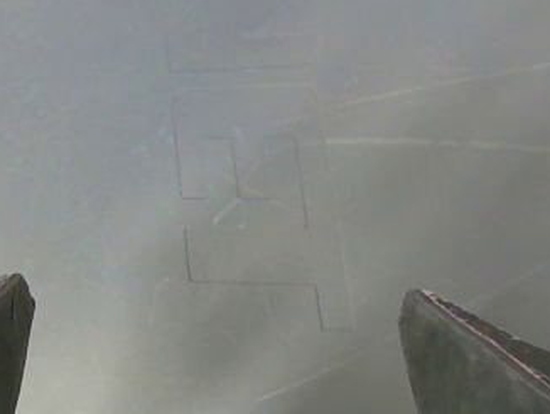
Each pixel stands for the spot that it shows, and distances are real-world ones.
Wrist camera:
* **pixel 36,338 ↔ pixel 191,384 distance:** 2.2 inches.
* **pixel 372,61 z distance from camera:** 8.1 inches.
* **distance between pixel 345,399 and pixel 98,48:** 5.5 inches.
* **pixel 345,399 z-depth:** 7.4 inches.
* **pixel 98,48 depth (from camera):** 8.8 inches.
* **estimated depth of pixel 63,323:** 8.2 inches.
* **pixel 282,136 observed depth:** 8.1 inches.
